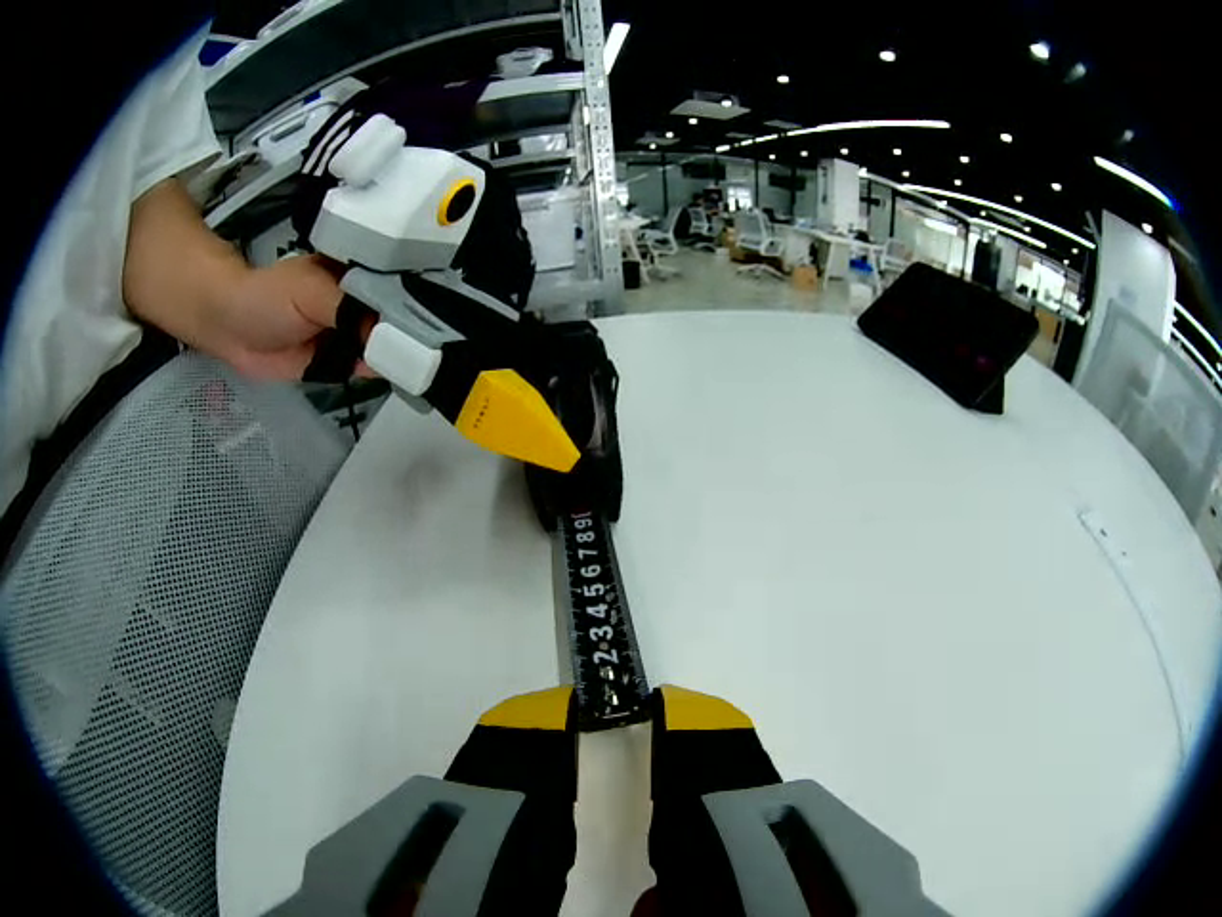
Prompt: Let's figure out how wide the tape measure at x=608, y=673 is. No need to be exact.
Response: 20 mm

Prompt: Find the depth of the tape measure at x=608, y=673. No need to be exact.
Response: 117 mm

